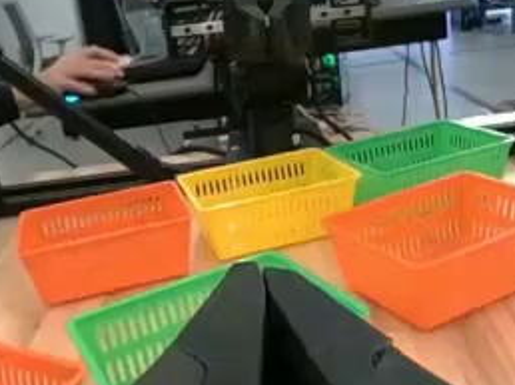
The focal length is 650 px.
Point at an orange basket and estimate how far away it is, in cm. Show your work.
Location: (104, 242)
Opposite edges: (24, 261), (191, 224)
Size in the image = √((191 - 24)² + (261 - 224)²) = 171 px
Real size ≈ 14.2 cm
Depth = focal length × real size / size in the image = 650 × 14.2 / 171 = 54.0 cm
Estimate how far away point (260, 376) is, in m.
0.07
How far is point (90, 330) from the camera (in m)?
0.40
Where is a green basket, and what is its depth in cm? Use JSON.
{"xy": [122, 334], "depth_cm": 40.8}
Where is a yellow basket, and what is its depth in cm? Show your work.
Location: (264, 200)
Opposite edges: (199, 218), (356, 183)
Size in the image = √((356 - 199)² + (218 - 183)²) = 161 px
Real size ≈ 14.5 cm
Depth = focal length × real size / size in the image = 650 × 14.5 / 161 = 58.5 cm
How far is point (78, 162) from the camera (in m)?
0.95
